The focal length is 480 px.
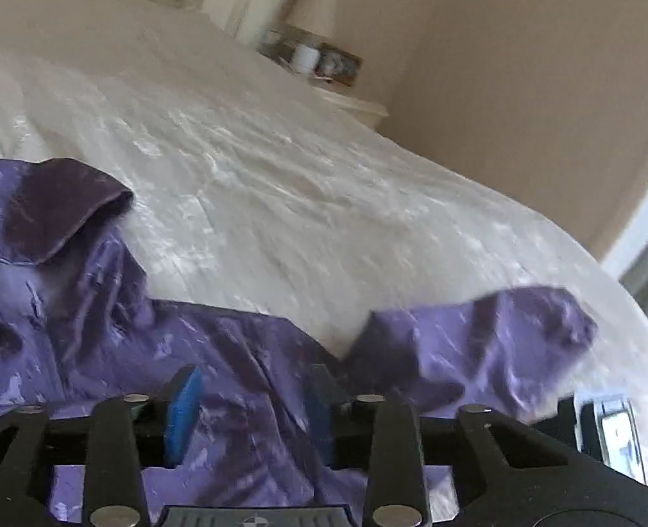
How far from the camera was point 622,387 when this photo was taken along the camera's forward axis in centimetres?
44.2

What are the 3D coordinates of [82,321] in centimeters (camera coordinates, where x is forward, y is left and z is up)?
(30.5, 17.0, -4.1)

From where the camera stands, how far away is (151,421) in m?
0.094

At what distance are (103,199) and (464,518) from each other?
371 millimetres

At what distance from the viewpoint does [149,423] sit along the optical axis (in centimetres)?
9.3

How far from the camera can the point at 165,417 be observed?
0.095 m

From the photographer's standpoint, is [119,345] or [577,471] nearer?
[577,471]

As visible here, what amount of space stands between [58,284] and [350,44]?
5.460ft

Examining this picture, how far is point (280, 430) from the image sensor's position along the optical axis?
28.5 cm

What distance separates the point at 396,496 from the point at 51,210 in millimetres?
374

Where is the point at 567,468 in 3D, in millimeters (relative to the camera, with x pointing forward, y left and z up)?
(68, -42, -34)

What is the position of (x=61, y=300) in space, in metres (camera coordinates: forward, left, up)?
(0.310, 0.190, -0.028)

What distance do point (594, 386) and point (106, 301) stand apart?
0.464m

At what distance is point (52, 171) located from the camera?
1.231 ft

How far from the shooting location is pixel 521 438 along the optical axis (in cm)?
8.5

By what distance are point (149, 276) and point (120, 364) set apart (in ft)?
0.266

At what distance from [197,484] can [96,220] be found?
236mm

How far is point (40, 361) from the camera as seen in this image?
267 mm

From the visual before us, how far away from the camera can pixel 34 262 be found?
31.0 centimetres
